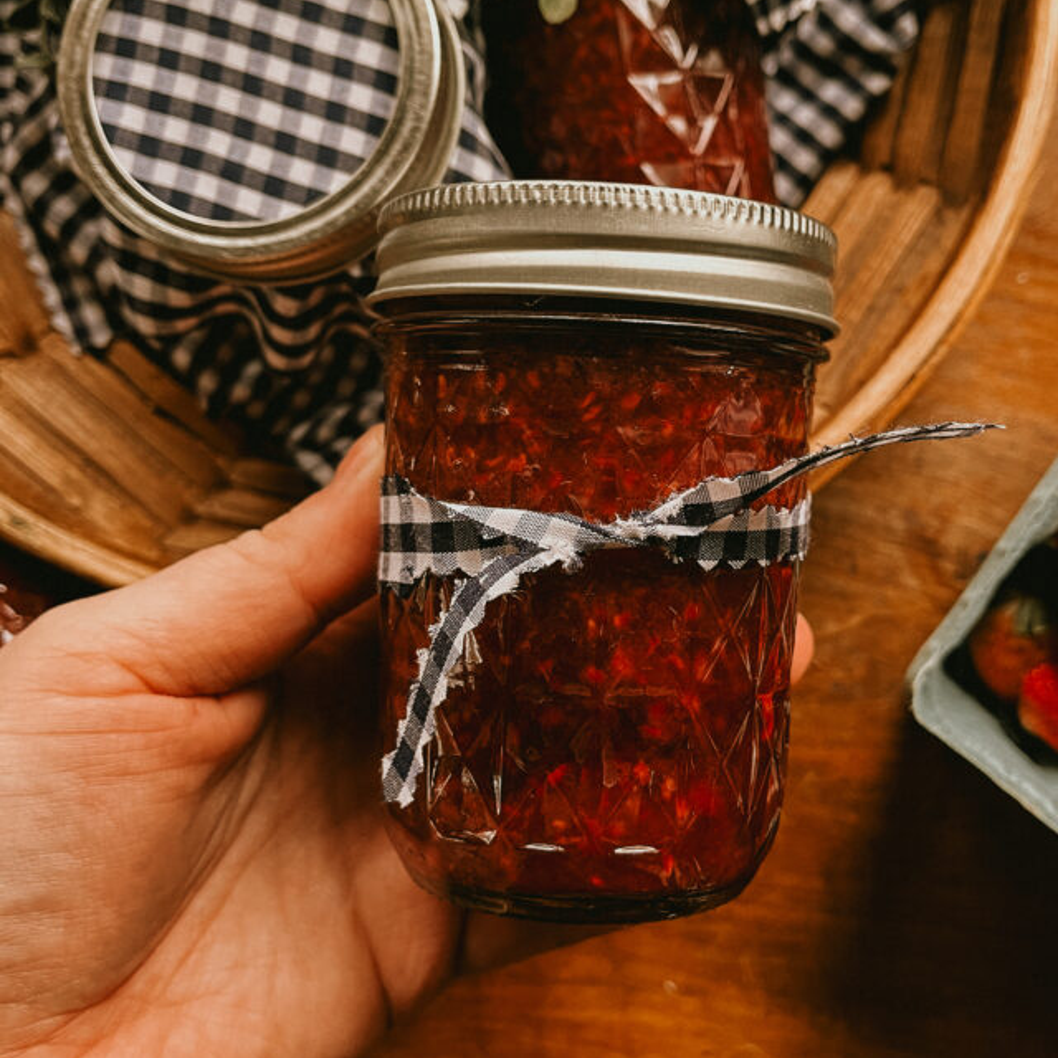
Could you tell me the width of the glass jar of jam at [597, 433] in centimetres? 6 centimetres
Next: the silver metal jar lid at [609, 250] or the jar lid ring at [362, 185], which is closer to the camera? the silver metal jar lid
Give me a length estimate for the glass jar of jam at [597, 433]. Measure in centimetres. 11 centimetres
Which is larger when measured along its greatest length, the gingham fabric bow or the silver metal jar lid at [609, 250]? the gingham fabric bow
